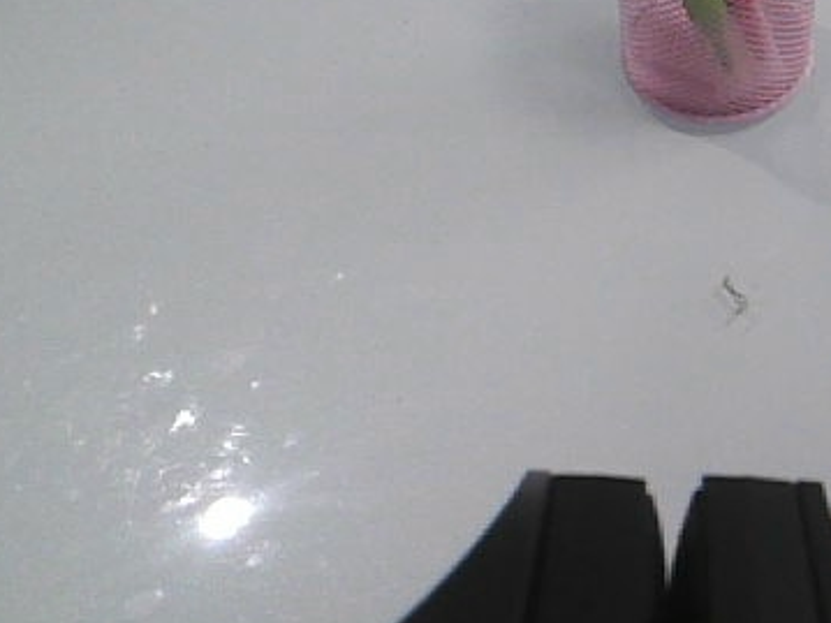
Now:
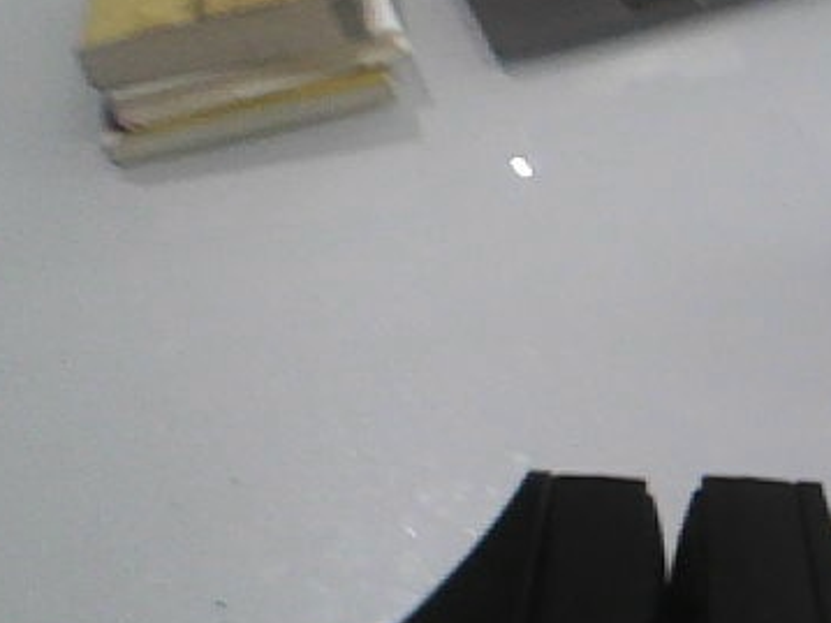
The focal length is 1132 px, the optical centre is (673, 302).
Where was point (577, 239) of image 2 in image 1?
[186, 103]
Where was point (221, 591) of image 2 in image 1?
out of view
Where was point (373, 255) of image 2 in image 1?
out of view
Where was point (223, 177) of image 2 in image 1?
out of view
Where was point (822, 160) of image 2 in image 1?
out of view
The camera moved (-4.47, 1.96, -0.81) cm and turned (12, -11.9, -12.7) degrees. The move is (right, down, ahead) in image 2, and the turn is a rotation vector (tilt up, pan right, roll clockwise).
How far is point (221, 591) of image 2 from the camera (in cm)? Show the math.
Match in image 1: out of view, so can't triangulate
Estimated depth ≈ 41.2 cm
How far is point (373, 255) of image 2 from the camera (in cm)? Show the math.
Match in image 1: out of view, so can't triangulate
Estimated depth ≈ 54.0 cm
